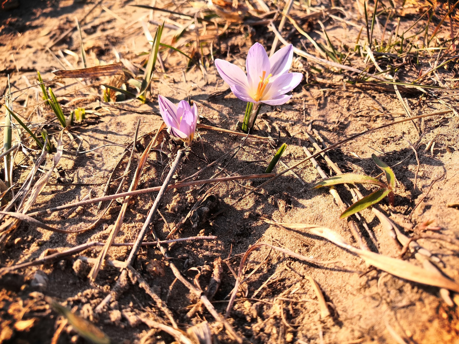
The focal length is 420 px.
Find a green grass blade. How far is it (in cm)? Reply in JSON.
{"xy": [7, 140], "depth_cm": 27.3}
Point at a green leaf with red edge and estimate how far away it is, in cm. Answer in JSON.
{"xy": [349, 180], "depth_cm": 24.4}
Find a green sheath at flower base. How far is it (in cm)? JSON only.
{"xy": [247, 117], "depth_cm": 27.5}
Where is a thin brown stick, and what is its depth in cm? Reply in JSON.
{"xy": [151, 190], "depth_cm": 24.5}
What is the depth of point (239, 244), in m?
0.241
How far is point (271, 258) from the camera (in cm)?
23.5
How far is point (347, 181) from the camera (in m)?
0.245
